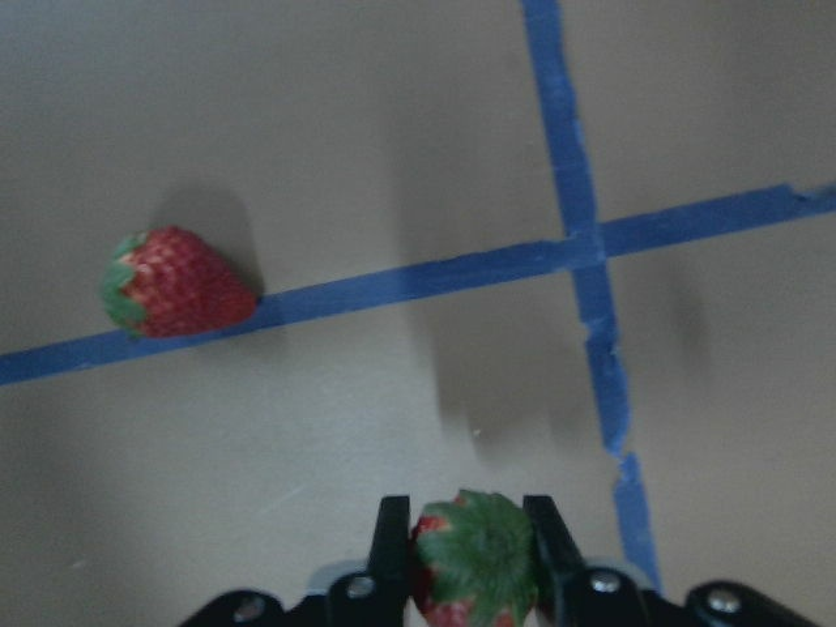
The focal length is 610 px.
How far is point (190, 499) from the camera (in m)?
0.199
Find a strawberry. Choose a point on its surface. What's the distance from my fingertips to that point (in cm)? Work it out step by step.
Where the fingertips would meet: at (465, 533), depth ≈ 16.0 cm
Strawberry: at (166, 286), depth ≈ 15.3 cm
Ahead = object depth - fingertip depth = 15.3 - 16.0 = -0.7 cm
Right of the fingertips ≈ -7.6 cm
Down from the fingertips ≈ -6.5 cm
Total distance = sqrt(ahead^2 + right^2 + down^2) = sqrt((-0.7)^2 + (-7.6)^2 + (-6.5)^2) = 10.0 cm
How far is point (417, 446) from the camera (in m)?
0.185
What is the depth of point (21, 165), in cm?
17.9
